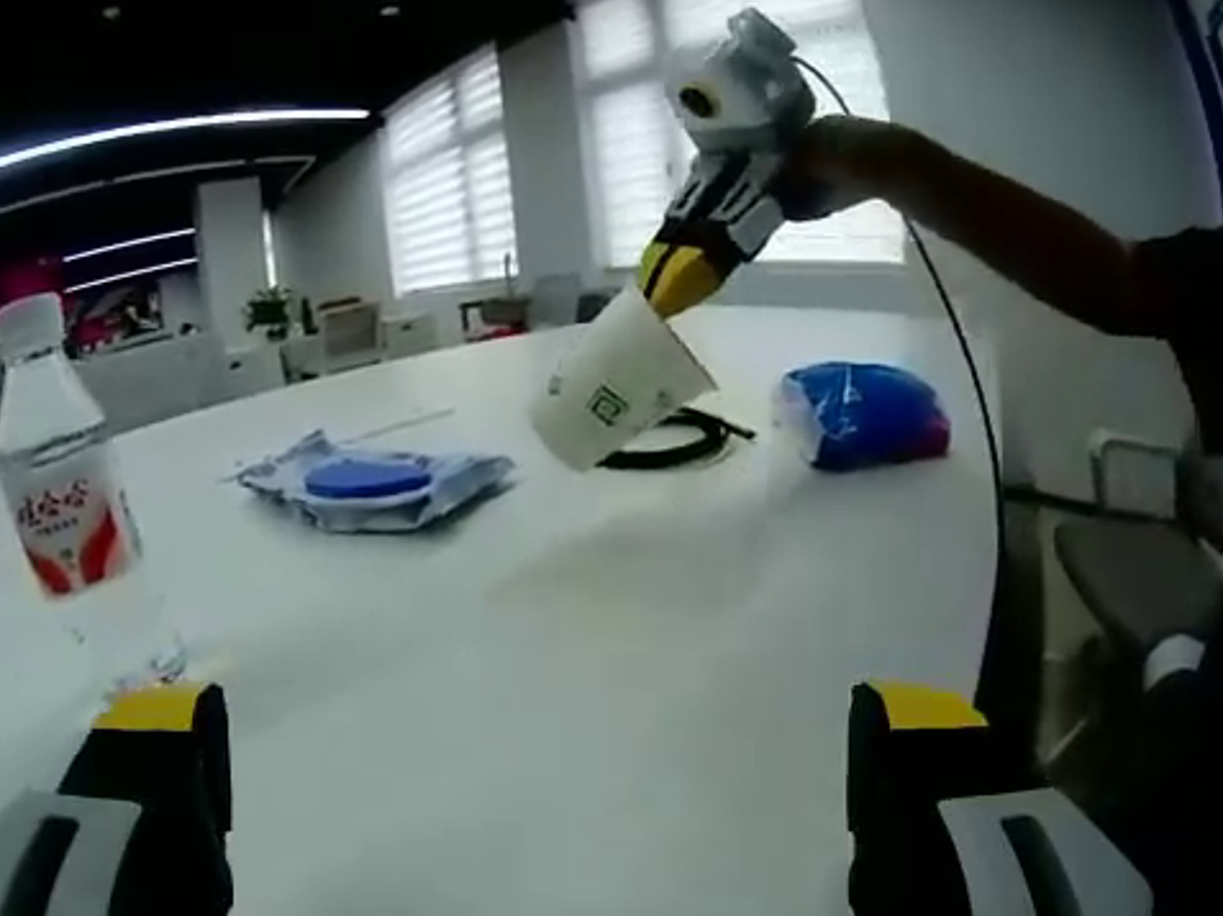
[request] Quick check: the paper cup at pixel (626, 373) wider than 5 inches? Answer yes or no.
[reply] no
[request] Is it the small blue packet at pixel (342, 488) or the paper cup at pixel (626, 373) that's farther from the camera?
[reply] the small blue packet
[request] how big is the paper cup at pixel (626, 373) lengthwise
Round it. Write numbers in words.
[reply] three inches
